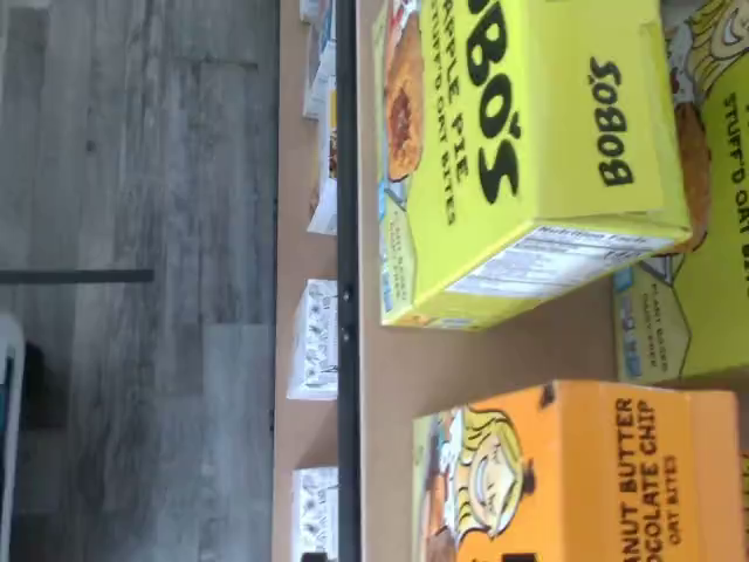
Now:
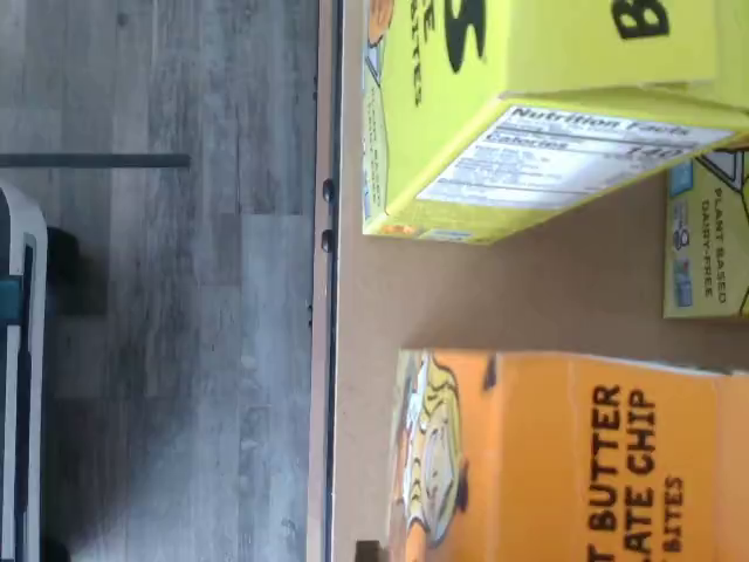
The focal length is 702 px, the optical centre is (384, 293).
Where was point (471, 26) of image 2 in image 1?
[505, 176]
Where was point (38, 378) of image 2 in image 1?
[10, 488]
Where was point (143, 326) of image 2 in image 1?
[102, 437]
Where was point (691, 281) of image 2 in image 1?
[638, 356]
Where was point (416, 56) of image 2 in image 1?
[448, 191]
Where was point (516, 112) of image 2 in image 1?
[541, 229]
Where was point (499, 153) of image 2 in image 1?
[519, 256]
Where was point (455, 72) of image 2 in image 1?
[491, 203]
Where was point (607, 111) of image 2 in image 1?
[599, 229]
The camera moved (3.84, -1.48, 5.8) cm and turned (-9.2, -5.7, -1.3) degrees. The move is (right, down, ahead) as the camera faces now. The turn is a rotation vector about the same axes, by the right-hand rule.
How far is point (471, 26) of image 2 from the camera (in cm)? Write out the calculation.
Same point in image 1: (505, 176)
Lens distortion: small
Corrected for the turn = (505, 176) rotated by (9.2, 5.7, 1.3) degrees = (589, 55)
Disparity in x = 589 - 471 = 118 px
Pixels from centre = 589 - 384 = 205 px
Depth = (focal length * move right - pixels from centre * move ahead) / disparity = (702 * 3.84 - 205 * 5.8) / 118 = (2695.68 - 1189) / 118 = 1506.68 / 118 = 12.8 cm
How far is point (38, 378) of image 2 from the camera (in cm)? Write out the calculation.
Same point in image 1: (10, 488)
Lens distortion: small
Corrected for the turn = (10, 488) rotated by (9.2, 5.7, 1.3) degrees = (102, 358)
Disparity in x = 102 - 38 = 64 px
Pixels from centre = 102 - 384 = -282 px
Depth = (focal length * move right - pixels from centre * move ahead) / disparity = (702 * 3.84 - (-282) * 5.8) / 64 = (2695.68 - (-1635.6)) / 64 = 4331.28 / 64 = 67.7 cm
